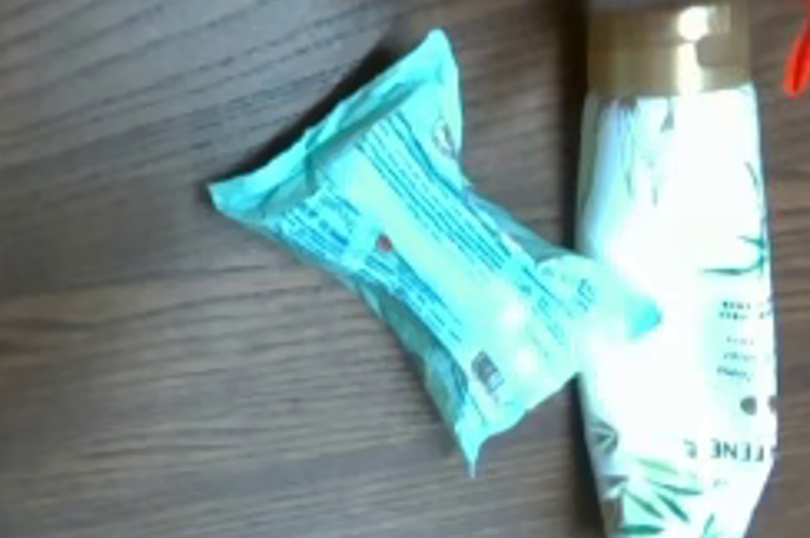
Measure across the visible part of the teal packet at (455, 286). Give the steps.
Actual size ≈ 11.2 cm
Edges: (327, 116), (541, 399)
Apparent size = sqrt((541 - 327)^2 + (399 - 116)^2) = 355 px
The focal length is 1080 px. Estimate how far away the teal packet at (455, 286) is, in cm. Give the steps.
Distance from the camera = focal length * actual size / apparent size = 1080 * 11.2 / 355 = 34.1 cm
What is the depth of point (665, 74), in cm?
32.9
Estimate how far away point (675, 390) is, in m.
0.344
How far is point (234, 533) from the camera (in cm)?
36.5
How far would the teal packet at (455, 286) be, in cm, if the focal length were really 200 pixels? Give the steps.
Distance from the camera = focal length * actual size / apparent size = 200 * 11.2 / 355 = 6.3 cm
